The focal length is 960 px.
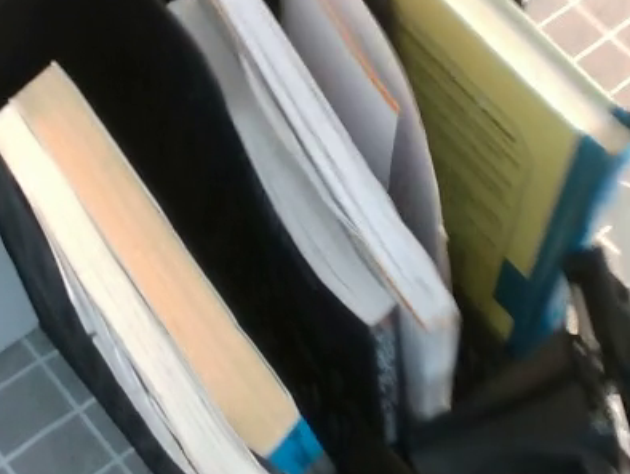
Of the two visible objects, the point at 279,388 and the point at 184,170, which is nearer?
the point at 279,388

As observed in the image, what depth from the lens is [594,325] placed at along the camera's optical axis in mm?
368

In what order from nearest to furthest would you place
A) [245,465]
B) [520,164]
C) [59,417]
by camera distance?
[245,465] < [520,164] < [59,417]

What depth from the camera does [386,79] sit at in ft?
1.327

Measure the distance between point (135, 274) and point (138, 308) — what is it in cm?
1.5

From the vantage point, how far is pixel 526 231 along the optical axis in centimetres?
45.0

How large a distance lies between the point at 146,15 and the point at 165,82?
3.1 centimetres

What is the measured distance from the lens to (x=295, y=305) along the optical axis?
439mm

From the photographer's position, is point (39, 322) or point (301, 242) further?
point (39, 322)

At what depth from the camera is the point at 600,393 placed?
1.124 ft

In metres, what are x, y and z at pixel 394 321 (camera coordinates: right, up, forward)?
(0.031, -0.033, 0.372)

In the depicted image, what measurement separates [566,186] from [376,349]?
0.110 metres

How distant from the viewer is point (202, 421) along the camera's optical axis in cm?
30.8

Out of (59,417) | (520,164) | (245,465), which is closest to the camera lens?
(245,465)

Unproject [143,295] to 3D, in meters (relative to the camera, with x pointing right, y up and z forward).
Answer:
(-0.059, -0.020, 0.337)

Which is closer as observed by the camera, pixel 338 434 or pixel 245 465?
pixel 245 465

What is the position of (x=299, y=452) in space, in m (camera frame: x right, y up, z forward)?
(-0.007, -0.102, 0.457)

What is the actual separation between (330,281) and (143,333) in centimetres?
7.7

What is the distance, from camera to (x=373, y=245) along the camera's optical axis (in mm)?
360

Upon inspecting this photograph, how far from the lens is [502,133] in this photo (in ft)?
1.388

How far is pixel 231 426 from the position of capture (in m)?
0.308

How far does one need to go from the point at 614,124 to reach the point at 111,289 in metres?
0.206

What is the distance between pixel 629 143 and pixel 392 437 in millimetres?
192
